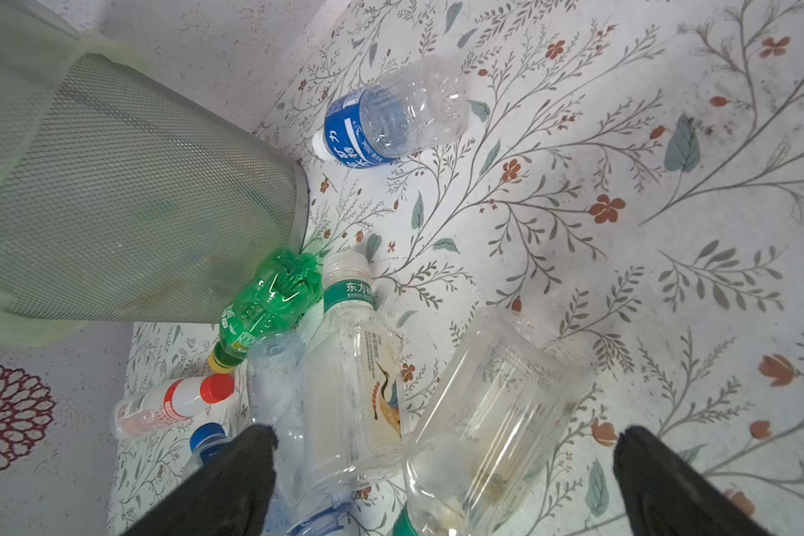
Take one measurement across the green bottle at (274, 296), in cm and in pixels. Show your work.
Actual span ≈ 16.5 cm
Edges: (210, 366), (314, 255)
Apparent span = √((314 - 210)² + (366 - 255)²) = 152 px
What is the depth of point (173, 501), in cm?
6.7
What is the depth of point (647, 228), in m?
0.20
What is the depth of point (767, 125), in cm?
18.1
